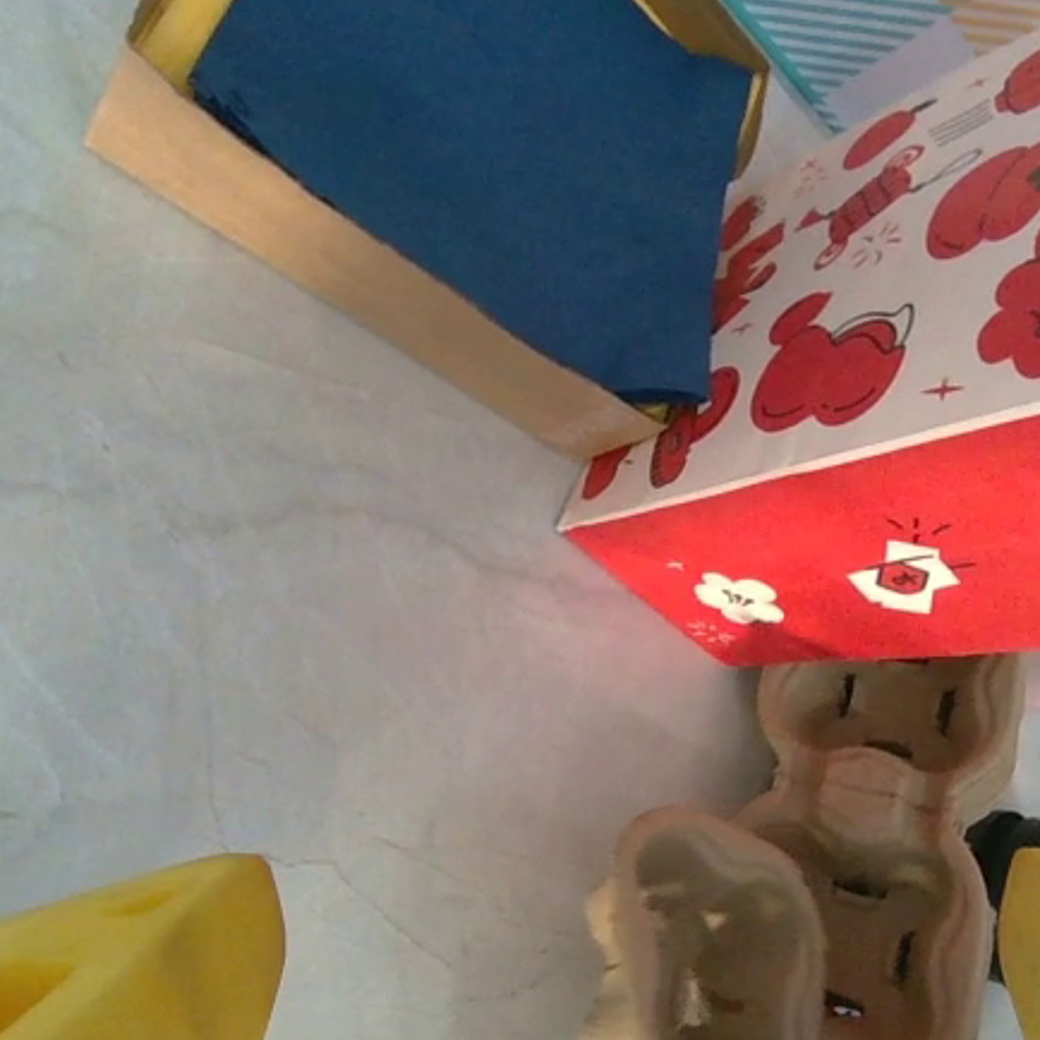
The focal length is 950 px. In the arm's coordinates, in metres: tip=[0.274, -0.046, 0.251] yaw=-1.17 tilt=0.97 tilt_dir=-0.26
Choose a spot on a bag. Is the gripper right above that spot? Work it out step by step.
Bag: at (1031, 408)
Going straight down, the gripper lands at: (78, 835)
Error right in the image: about 0.158 m
Error up in the image: about 0.104 m
Image right, in the arm's axes = (cos(yaw), sin(yaw)) = (cos(-1.17), sin(-1.17)) = (0.390, -0.921)
Image up, in the arm's axes = (-sin(yaw), cos(yaw)) = (0.921, 0.390)
Move = error right * image right + error up * image up = 0.158 * (0.390, -0.921) + 0.104 * (0.921, 0.390) = (0.157, -0.105) m
Goal = tip + move = (0.274, -0.046) + (0.157, -0.105) = (0.431, -0.151) m
Distance to move = sqrt(0.157^2 + (-0.105)^2) = 0.189 m
Lined up (within 0.02 m)? 0.189 >= 0.02, so no
